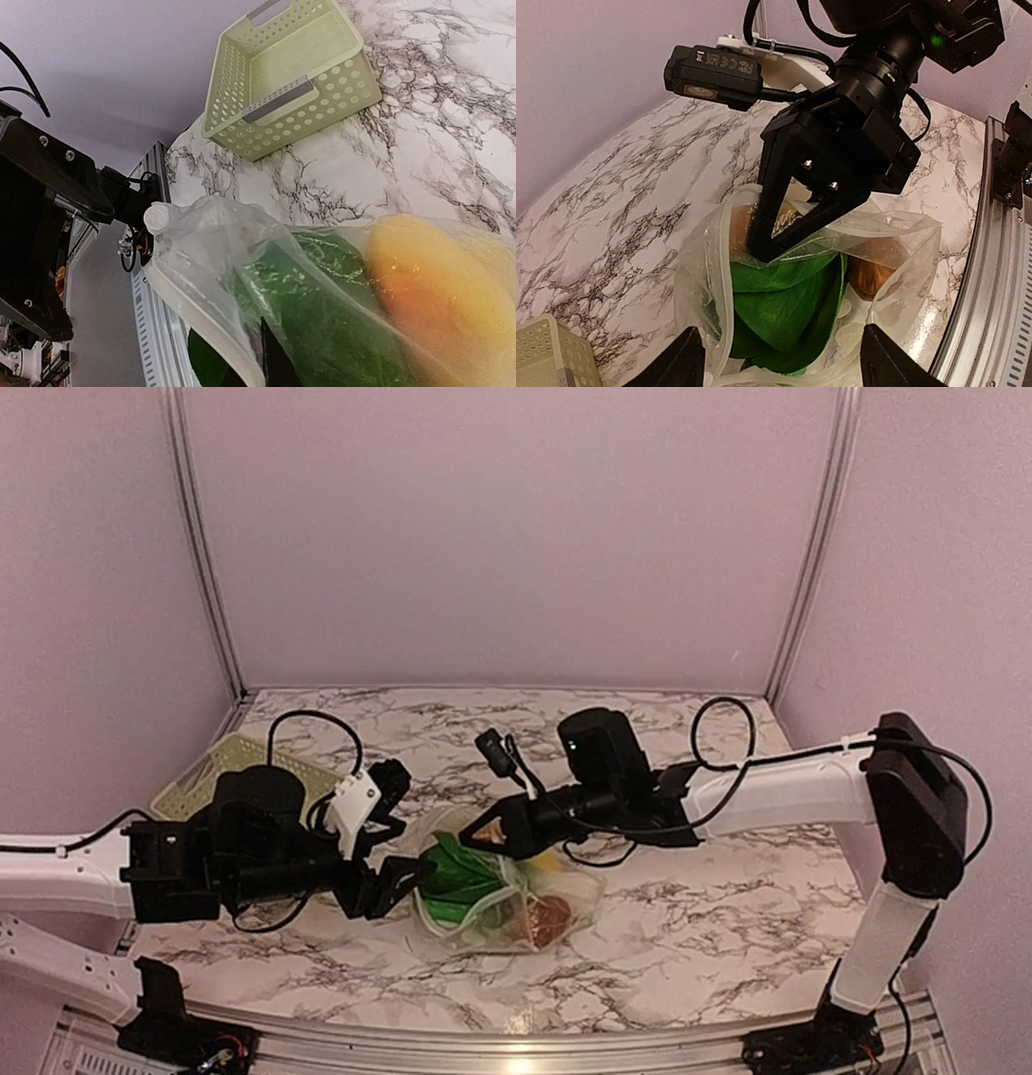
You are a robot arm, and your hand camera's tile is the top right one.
(1) What side-to-side motion aligns the claw with the zip-top bag at (903,258)? [millimetres]
Solution: right by 108
(2) remaining gripper advance to the zip-top bag at (903,258)? [millimetres] Digits only.
Solution: 115
